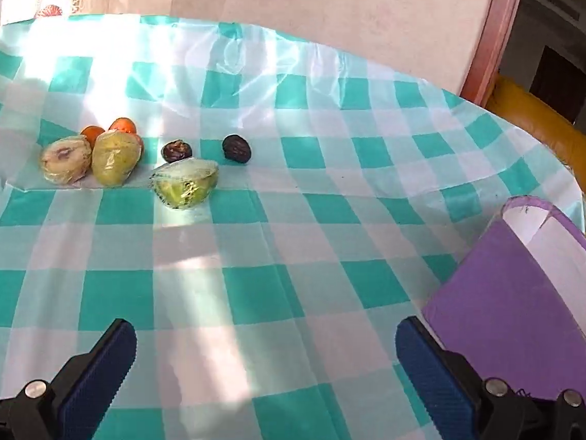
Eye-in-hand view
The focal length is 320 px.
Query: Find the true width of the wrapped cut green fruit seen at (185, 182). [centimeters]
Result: Best guess: 6cm.
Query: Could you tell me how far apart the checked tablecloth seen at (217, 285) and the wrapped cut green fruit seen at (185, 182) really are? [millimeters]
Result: It's about 97mm.
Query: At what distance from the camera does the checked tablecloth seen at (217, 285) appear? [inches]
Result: It's 10in away.
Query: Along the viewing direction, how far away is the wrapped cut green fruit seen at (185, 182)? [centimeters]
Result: Roughly 27cm from the viewpoint.
